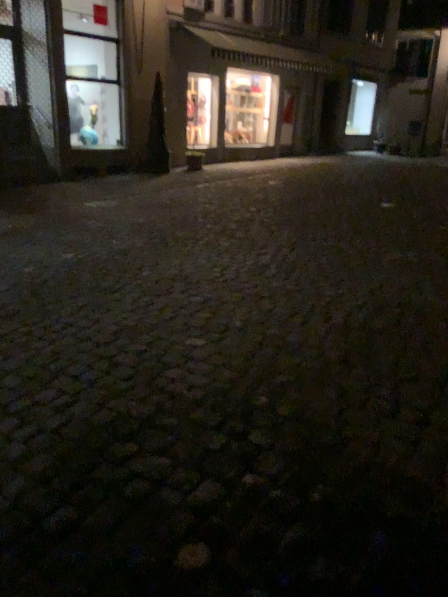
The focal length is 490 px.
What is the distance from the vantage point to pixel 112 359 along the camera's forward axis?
2.96 metres

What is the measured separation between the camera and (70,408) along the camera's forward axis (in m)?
2.46

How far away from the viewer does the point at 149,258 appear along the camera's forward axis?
4.98m

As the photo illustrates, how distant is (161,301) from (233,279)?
750mm

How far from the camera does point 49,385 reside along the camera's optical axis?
2.70 m

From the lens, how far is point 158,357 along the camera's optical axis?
9.77ft

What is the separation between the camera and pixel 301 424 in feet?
7.40

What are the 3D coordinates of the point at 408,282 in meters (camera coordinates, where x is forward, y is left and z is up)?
(4.12, -1.56, 0.08)

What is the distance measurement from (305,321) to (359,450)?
1424mm

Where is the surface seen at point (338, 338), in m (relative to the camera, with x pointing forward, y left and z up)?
(3.13, -0.74, -0.30)

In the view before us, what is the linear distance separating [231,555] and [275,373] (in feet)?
4.10

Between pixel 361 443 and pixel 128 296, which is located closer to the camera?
pixel 361 443

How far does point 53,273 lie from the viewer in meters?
4.65

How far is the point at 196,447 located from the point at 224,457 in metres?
0.14

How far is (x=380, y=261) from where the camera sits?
474 cm

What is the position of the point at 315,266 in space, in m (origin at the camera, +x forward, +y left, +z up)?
(4.67, -0.88, 0.25)

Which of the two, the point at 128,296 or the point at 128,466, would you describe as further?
the point at 128,296

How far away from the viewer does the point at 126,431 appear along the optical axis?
2258mm

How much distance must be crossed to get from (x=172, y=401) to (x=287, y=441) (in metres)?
0.66

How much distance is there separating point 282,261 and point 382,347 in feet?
6.57
